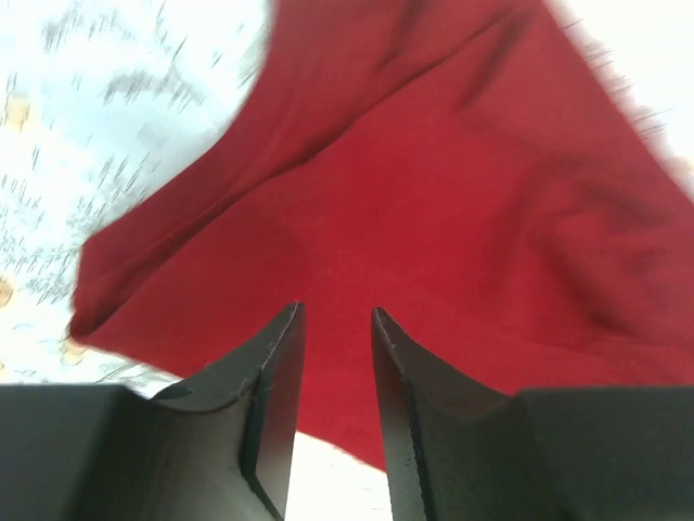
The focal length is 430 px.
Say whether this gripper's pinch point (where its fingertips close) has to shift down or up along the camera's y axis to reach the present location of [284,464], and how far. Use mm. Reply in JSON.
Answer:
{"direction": "down", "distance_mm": 29}

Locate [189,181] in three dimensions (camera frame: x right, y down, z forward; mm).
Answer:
(-69, -38, 195)

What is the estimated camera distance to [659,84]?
22.7cm

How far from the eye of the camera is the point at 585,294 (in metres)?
0.233

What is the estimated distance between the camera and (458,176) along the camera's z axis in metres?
0.216

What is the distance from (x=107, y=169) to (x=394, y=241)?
0.454ft

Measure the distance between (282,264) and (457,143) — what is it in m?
0.106

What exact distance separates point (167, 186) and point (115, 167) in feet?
0.077

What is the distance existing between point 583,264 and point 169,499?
239mm

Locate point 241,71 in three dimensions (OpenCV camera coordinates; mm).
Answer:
(-43, -86, 189)

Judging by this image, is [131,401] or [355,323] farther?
[355,323]

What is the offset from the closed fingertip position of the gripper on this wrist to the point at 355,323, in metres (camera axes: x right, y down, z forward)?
(0.010, 0.013, 0.076)

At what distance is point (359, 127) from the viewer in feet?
0.667

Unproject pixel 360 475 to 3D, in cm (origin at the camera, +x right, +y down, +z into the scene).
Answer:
(1.3, 12.8, 25.6)

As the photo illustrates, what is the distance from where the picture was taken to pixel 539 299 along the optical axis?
234 mm

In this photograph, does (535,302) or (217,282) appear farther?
(535,302)

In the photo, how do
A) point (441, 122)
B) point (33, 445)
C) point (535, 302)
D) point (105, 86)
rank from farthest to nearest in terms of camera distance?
point (535, 302) → point (441, 122) → point (105, 86) → point (33, 445)

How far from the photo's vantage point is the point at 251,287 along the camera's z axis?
21.1 centimetres

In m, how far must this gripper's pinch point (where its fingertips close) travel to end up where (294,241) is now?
0.070

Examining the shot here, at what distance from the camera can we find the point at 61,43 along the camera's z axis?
174mm

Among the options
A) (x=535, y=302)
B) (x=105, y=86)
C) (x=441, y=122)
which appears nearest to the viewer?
(x=105, y=86)

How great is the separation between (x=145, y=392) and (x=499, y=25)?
25.3cm

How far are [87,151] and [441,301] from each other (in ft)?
0.608

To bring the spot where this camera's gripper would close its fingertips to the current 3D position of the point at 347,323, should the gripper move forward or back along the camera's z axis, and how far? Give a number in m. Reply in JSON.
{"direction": "forward", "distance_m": 0.076}

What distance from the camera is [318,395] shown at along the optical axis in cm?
23.0

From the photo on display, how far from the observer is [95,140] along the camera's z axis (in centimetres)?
18.5

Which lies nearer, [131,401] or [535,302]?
[131,401]
